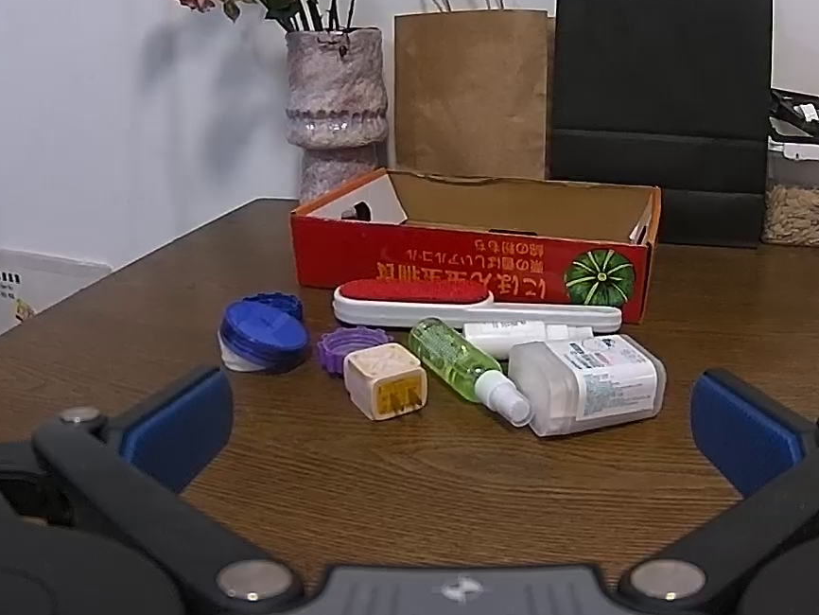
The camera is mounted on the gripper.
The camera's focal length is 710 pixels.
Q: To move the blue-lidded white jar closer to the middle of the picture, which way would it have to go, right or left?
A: Right.
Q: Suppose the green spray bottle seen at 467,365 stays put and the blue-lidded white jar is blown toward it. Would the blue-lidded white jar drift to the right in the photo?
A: Yes.
